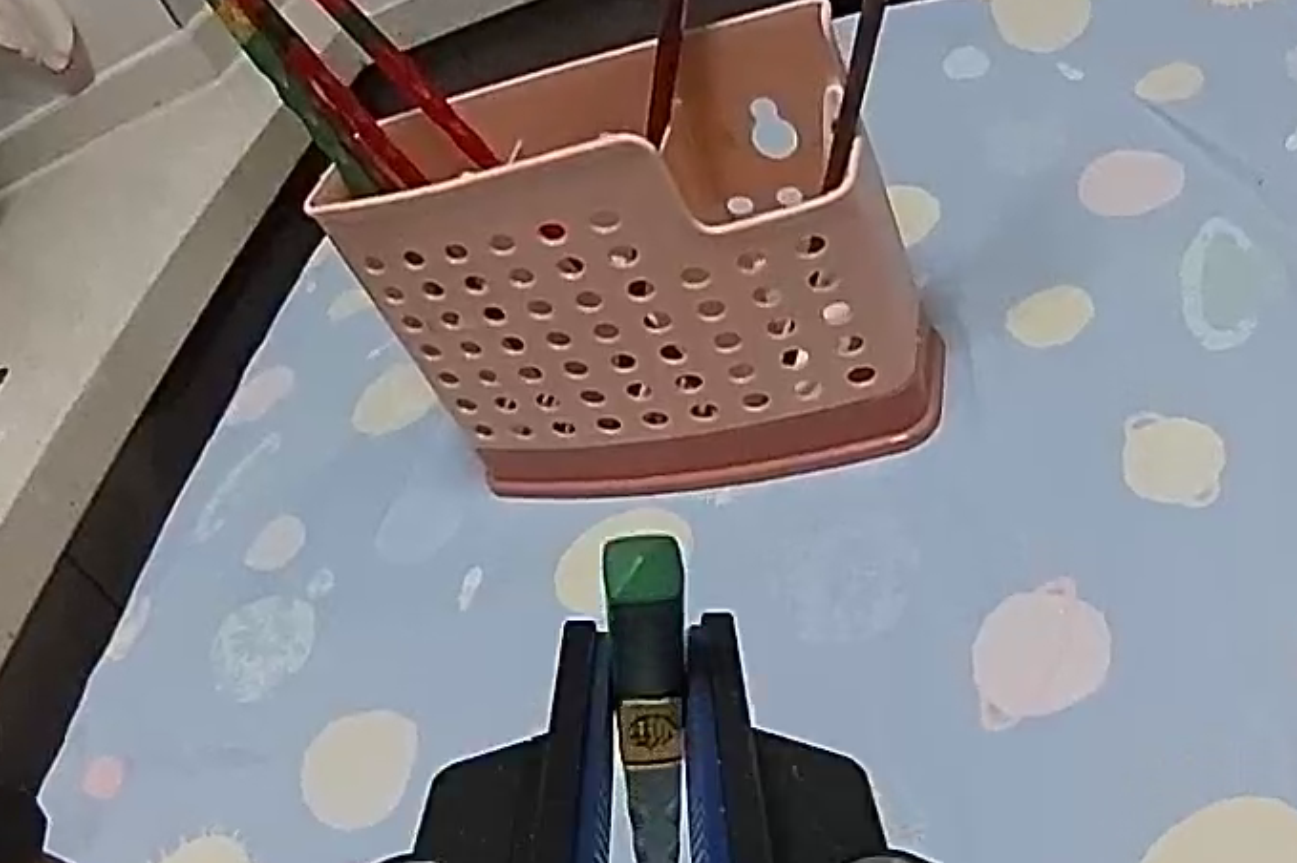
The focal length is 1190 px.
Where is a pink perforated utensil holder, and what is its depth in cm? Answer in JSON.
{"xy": [629, 321], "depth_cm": 38.7}
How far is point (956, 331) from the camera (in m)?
0.436
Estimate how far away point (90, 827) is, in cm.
41.3
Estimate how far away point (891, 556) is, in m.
0.368
